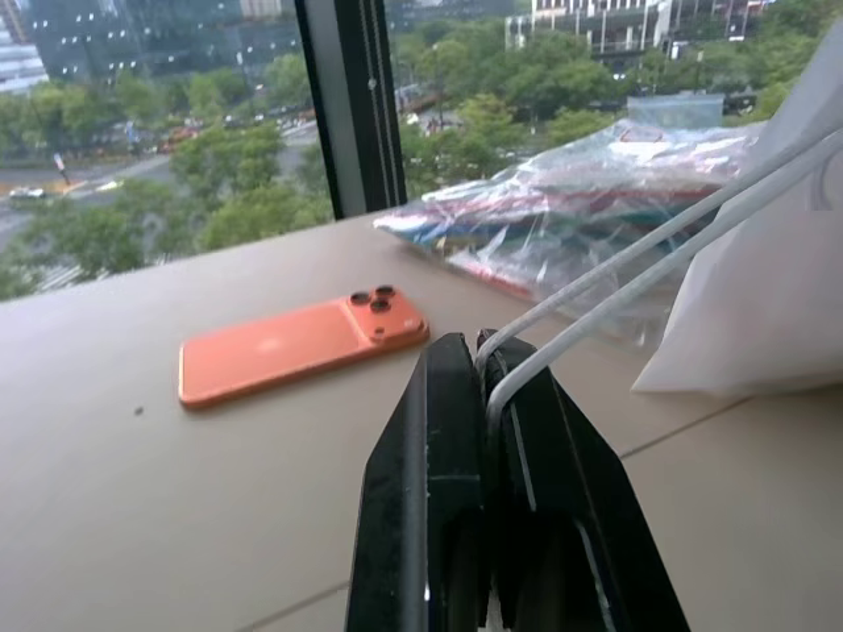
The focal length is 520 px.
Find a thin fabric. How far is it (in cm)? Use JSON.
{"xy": [528, 229], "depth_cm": 43.7}
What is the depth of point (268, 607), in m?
0.201
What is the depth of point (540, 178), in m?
0.487
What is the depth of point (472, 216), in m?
0.482
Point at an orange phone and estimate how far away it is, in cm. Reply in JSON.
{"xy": [235, 361], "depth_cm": 36.6}
